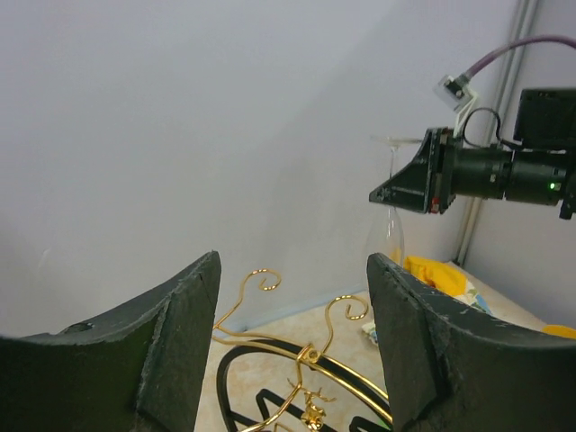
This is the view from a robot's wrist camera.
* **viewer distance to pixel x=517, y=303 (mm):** 875
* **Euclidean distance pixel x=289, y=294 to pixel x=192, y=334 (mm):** 701
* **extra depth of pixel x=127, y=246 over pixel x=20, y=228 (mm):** 83
